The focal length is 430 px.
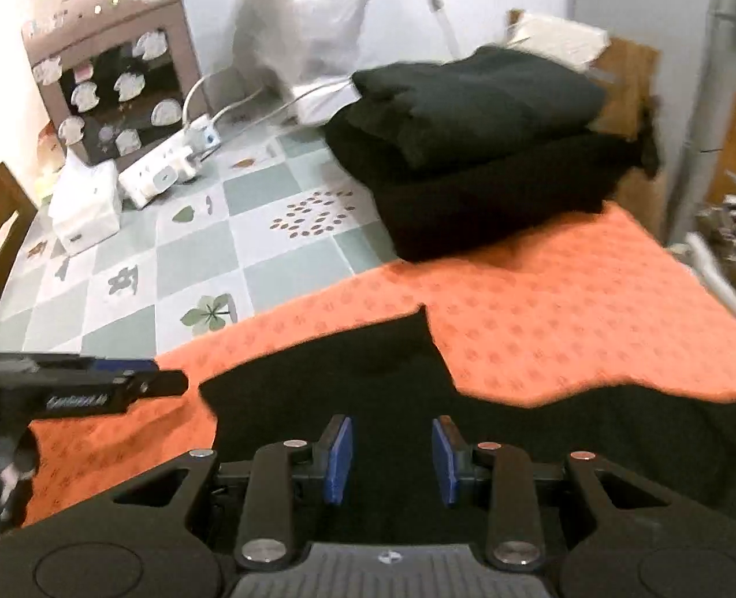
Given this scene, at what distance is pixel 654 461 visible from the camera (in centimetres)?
23.8

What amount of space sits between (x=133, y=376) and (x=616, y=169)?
0.534 meters

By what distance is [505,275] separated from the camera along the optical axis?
401 millimetres

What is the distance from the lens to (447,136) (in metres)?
0.358

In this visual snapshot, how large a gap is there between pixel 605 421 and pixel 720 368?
0.155m

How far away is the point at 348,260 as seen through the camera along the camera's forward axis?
44.5 centimetres

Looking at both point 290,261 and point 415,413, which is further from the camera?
point 290,261

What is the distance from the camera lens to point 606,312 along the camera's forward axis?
356 millimetres

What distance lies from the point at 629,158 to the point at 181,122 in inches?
28.22

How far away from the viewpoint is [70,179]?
578mm

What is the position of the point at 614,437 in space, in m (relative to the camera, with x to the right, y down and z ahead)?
(0.172, 0.095, 0.259)

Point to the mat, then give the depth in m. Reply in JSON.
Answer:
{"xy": [549, 305], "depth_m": 0.369}

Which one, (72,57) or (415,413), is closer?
(415,413)

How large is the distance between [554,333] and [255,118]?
67.4 centimetres

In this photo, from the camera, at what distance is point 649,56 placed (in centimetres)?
72.2

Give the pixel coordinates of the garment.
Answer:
(577, 444)

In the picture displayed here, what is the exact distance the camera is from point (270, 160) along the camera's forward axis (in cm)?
63.1

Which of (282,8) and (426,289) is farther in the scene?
(282,8)

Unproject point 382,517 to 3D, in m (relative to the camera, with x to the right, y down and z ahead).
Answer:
(0.008, 0.136, 0.248)
